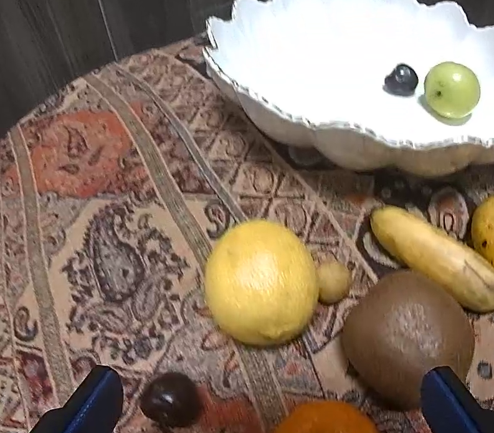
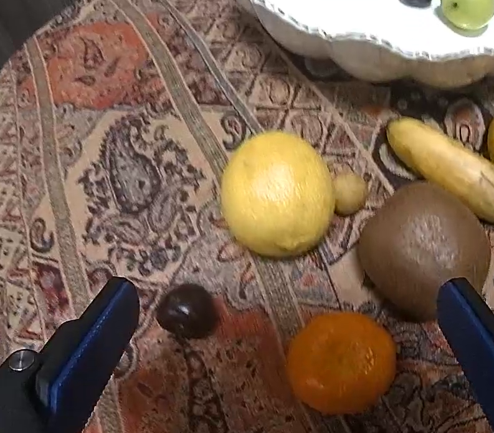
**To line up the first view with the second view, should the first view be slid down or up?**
up

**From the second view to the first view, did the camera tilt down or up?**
up

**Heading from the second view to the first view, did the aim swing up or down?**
up

